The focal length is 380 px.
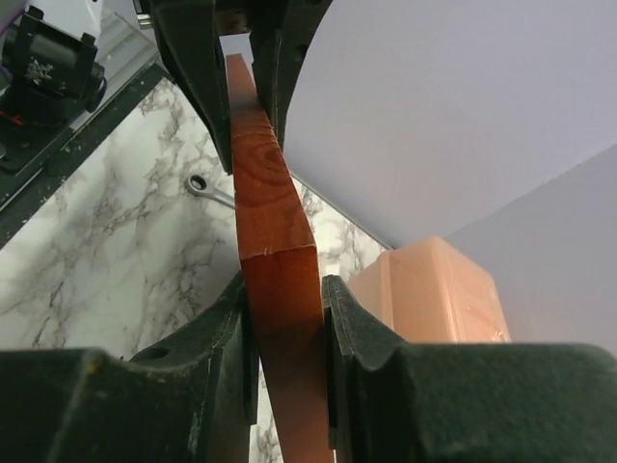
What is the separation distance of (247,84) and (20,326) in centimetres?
33.8

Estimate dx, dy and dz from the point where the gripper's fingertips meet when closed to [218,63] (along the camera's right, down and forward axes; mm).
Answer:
(-37, -98, 25)

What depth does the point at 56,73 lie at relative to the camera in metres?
0.402

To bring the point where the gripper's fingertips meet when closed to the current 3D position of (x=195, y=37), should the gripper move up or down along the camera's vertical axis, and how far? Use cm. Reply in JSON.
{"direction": "up", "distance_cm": 10.0}

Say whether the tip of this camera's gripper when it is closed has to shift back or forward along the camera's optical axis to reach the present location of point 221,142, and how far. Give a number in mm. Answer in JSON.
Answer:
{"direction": "forward", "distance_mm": 60}

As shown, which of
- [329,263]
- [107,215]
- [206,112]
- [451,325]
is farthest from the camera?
[329,263]

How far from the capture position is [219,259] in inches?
22.58

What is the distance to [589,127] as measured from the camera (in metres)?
0.703

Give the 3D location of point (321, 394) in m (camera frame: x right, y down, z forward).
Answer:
(0.003, 0.051, 0.120)

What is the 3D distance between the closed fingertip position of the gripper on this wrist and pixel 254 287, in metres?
0.051

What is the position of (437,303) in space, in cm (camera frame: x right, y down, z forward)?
(18.5, 10.2, 55.3)

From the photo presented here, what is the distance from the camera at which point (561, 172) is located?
2.550 ft

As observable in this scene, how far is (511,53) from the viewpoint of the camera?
2.065 feet

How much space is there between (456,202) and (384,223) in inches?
6.91

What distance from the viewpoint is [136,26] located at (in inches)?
26.80

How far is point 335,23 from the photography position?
24.81 inches

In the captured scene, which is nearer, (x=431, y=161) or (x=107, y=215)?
(x=107, y=215)

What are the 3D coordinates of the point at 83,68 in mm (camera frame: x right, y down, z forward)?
(-249, -180, 410)

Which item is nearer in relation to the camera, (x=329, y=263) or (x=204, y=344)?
(x=204, y=344)

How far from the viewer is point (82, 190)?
1.577 ft

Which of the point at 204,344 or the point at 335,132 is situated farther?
the point at 335,132

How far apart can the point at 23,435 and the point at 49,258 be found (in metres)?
0.474

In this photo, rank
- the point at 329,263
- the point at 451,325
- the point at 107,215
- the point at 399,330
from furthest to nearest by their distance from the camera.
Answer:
1. the point at 329,263
2. the point at 399,330
3. the point at 451,325
4. the point at 107,215

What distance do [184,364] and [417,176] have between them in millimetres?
818

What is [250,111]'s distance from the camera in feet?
0.656

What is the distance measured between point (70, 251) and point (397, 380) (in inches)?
19.46

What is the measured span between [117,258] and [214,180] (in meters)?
0.225
